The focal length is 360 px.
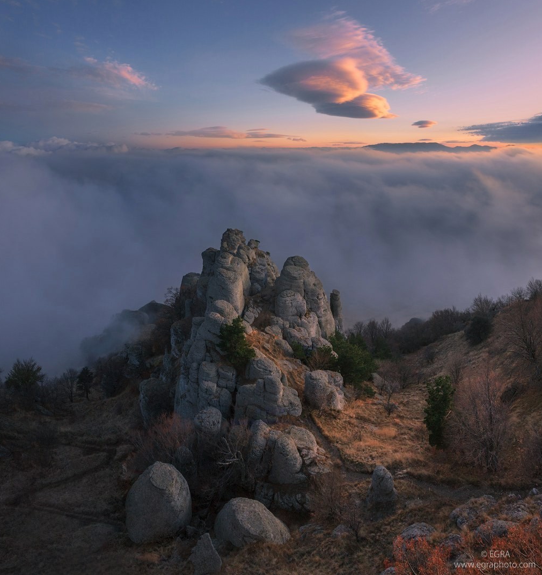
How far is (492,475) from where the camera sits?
24.6 m

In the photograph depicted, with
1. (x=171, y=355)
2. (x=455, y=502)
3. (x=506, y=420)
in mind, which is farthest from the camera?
(x=171, y=355)

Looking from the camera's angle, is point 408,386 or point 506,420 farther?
point 408,386

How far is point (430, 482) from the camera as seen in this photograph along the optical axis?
25731 millimetres

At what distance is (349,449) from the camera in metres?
31.6

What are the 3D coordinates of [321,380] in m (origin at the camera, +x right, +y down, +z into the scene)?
(5.13, 9.43, 36.90)

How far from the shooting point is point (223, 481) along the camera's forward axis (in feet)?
96.6

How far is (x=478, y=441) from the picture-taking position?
25829 millimetres

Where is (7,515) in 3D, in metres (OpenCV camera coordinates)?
(-22.51, 19.53, 31.11)

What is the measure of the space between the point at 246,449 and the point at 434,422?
622 inches

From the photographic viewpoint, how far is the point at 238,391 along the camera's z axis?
35287 millimetres

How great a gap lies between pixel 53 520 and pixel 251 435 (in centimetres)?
1804

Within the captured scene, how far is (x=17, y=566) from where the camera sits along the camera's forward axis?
82.1ft

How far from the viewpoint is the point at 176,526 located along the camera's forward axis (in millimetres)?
26085

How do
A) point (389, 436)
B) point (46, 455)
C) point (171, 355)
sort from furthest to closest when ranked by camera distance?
point (171, 355)
point (46, 455)
point (389, 436)

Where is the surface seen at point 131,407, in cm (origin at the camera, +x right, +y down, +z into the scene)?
(-2169, 1877, 5669)

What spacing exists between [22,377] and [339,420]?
55542 mm

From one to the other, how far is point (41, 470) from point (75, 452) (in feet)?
16.2

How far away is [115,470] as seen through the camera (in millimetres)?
38675

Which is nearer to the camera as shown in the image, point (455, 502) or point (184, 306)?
point (455, 502)

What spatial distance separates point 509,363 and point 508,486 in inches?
1176

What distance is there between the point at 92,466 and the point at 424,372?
53016 millimetres

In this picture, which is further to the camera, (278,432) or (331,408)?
(331,408)
